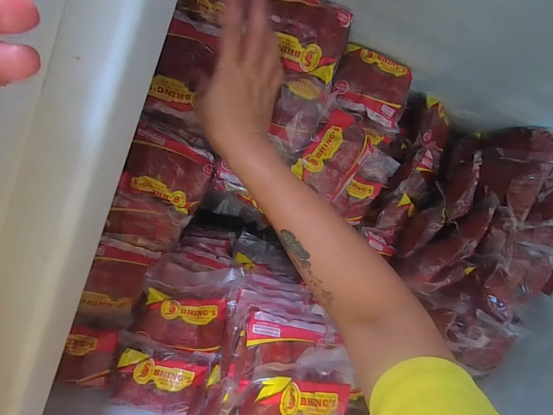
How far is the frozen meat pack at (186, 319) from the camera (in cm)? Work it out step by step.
Opposite edges: (136, 314), (226, 326)
Actual size ≈ 12.6 cm
Size in pixels = sqrt((226 - 136)^2 + (326 - 314)^2) = 91 px
Focal length ≈ 270 px
Distance = focal length * actual size / size in pixels = 270 * 12.6 / 91 = 37.4 cm
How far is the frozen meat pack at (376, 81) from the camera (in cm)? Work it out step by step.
Opposite edges: (336, 69), (407, 100)
Actual size ≈ 12.1 cm
Size in pixels = sqrt((407 - 336)^2 + (100 - 69)^2) = 77 px
Distance = focal length * actual size / size in pixels = 270 * 12.1 / 77 = 42.4 cm
